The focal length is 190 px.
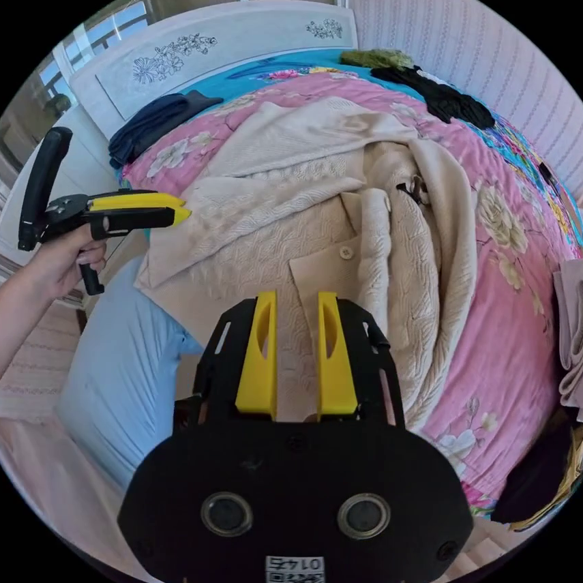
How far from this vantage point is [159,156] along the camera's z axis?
1.299ft

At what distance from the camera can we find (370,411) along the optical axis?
54 millimetres

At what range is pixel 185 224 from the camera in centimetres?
29.2

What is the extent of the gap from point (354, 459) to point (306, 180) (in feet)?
1.103

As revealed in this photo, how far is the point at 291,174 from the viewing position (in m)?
0.291

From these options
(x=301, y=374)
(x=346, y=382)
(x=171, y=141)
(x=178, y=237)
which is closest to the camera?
(x=346, y=382)

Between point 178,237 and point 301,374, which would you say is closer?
point 301,374

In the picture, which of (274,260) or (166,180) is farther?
(166,180)

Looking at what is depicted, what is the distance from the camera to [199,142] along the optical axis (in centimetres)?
36.8

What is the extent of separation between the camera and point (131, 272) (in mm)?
304

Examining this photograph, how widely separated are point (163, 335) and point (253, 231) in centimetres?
27.1

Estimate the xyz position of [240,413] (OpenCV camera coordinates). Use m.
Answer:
(-0.018, 0.043, 0.058)

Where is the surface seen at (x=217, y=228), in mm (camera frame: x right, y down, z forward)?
(-118, -99, 283)

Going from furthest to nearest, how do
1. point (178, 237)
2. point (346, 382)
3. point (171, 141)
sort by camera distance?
point (171, 141) → point (178, 237) → point (346, 382)

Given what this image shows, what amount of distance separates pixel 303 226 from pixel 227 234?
0.115 m

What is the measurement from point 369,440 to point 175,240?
363 mm

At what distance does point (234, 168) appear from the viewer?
302mm

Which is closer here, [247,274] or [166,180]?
[247,274]

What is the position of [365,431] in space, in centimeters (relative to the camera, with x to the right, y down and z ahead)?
(2.1, 4.1, 4.5)

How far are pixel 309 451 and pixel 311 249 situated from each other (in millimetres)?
233

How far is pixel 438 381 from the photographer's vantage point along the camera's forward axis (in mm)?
137

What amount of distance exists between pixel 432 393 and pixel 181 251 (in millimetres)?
392

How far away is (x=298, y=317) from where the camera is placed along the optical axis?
0.771ft
